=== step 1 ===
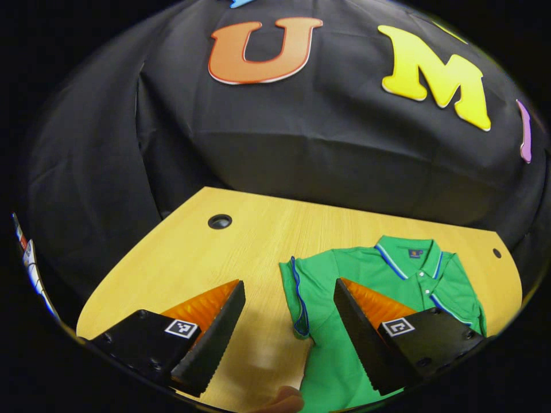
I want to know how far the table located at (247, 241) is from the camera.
33.3 centimetres from the camera.
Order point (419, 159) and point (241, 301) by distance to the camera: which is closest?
Point (241, 301), it seems.
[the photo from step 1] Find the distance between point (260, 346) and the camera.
15.9 centimetres, roughly.
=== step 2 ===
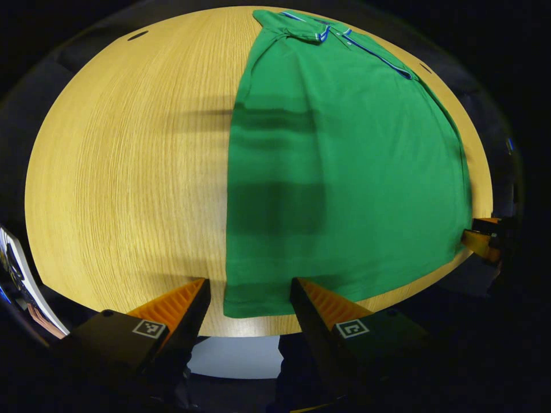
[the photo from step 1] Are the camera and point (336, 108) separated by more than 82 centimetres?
No
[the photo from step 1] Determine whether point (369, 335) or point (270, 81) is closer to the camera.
Point (369, 335), I think.
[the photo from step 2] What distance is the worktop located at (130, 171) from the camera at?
Depth: 12.0 centimetres.
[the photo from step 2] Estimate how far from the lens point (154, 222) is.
Close to 12.5 centimetres.
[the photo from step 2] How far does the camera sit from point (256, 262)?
It's about 13.5 centimetres away.
